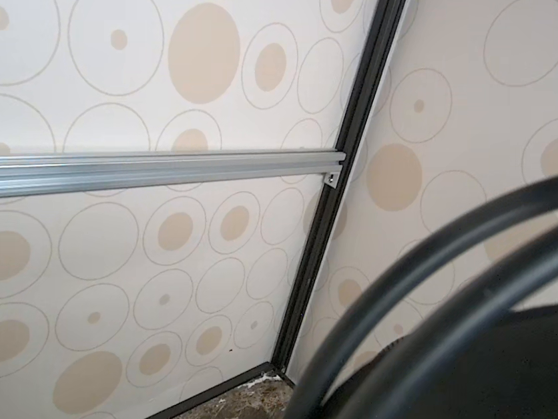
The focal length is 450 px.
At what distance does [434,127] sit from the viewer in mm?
725

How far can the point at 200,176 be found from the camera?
587 millimetres

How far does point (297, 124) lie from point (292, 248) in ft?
0.761

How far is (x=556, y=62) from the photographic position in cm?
61.2

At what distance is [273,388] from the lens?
2.814ft

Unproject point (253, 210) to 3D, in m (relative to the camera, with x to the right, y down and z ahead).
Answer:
(-0.042, 0.006, 0.738)

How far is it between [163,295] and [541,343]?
644 mm

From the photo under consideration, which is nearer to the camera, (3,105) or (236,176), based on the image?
(3,105)

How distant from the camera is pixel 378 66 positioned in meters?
0.761

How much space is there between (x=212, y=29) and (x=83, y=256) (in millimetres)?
299

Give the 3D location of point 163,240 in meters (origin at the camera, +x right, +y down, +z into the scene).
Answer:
(-0.165, 0.045, 0.631)

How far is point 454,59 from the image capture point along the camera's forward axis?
0.703 metres

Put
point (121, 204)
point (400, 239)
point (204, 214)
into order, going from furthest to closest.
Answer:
point (400, 239) > point (204, 214) > point (121, 204)

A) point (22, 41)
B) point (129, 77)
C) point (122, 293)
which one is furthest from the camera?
point (122, 293)

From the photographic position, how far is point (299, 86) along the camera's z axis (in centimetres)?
69.6

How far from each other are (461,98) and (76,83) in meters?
0.529

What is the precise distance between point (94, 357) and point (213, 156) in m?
0.322

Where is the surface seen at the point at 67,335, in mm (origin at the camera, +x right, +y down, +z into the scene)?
(-283, 159, 578)

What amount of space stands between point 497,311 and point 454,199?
0.694 metres

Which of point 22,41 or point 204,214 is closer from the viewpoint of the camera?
point 22,41

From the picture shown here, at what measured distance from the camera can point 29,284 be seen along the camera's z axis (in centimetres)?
51.2

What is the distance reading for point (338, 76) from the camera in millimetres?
751

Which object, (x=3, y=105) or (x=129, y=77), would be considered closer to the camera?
(x=3, y=105)
